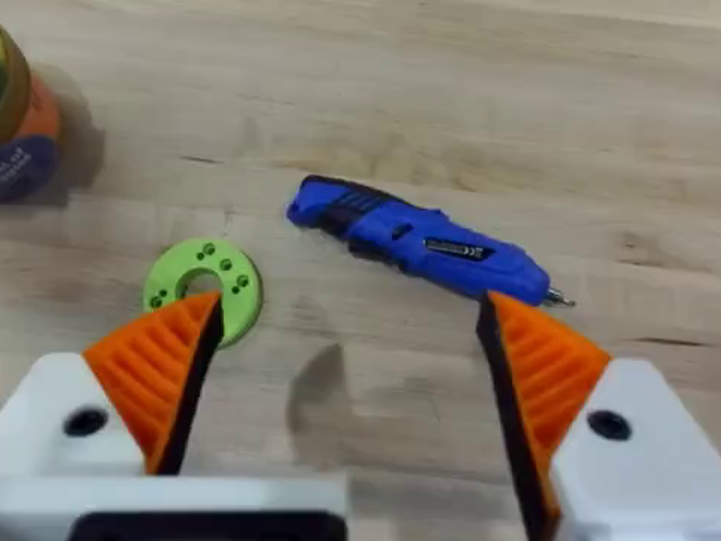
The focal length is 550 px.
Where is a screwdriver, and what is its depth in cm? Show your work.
Position in the image: (419, 247)
Endpoints: (295, 193), (558, 294)
Size in pixels = √((558 − 295)² + (294 − 193)²) = 282 px
Physical size ≈ 21.6 cm
Distance = focal length × physical size ÷ size in pixels = 550 × 21.6 ÷ 282 = 42.1 cm
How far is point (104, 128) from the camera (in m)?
0.47
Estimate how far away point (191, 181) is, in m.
0.46
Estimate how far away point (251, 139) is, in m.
0.47
